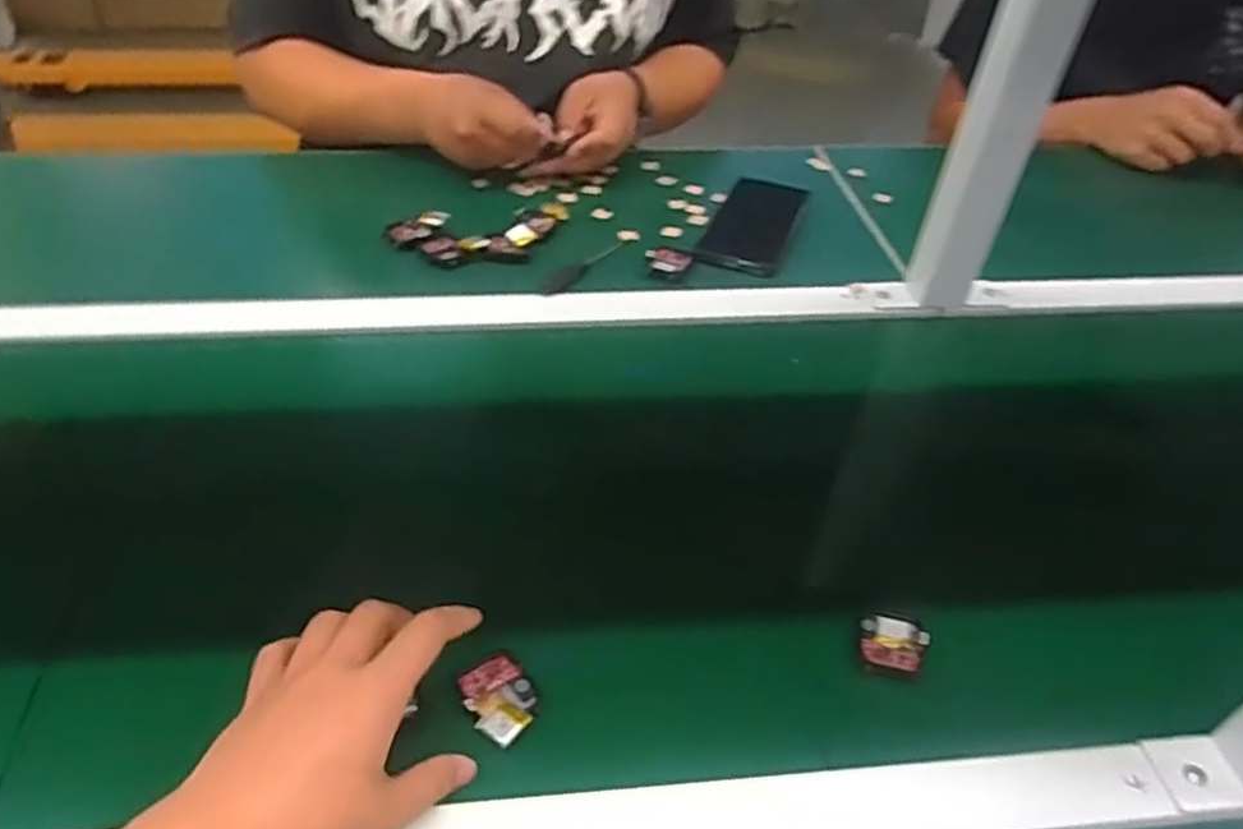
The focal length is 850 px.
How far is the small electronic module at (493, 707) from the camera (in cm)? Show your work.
Edges: (471, 668), (515, 740)
Real size across the line of sight ≈ 4.4 cm
Size in the image = √((515 − 471)² + (740 − 668)²) = 84 px
Distance from the camera = focal length × real size / size in the image = 850 × 4.4 / 84 = 44.5 cm
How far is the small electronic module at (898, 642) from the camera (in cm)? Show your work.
Edges: (857, 646), (929, 646)
Real size across the line of sight ≈ 4.1 cm
Size in the image = 929 − 857 = 72 px
Distance from the camera = focal length × real size / size in the image = 850 × 4.1 / 72 = 48.4 cm
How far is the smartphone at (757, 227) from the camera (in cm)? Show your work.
Edges: (770, 181), (734, 271)
Real size across the line of sight ≈ 9.2 cm
Size in the image = √((770 − 734)² + (271 − 181)²) = 97 px
Distance from the camera = focal length × real size / size in the image = 850 × 9.2 / 97 = 80.6 cm
